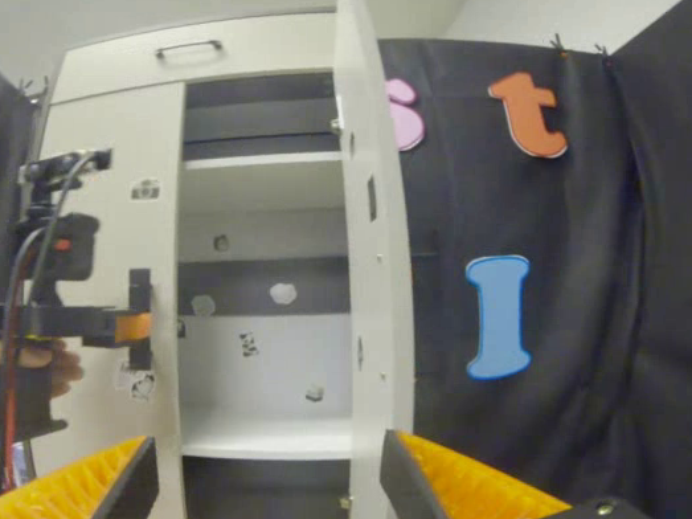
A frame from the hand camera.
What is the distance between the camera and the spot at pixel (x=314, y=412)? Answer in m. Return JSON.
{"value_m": 0.704}
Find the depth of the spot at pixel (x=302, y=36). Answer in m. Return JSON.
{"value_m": 0.555}
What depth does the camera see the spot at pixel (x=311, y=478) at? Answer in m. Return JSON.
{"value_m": 0.732}
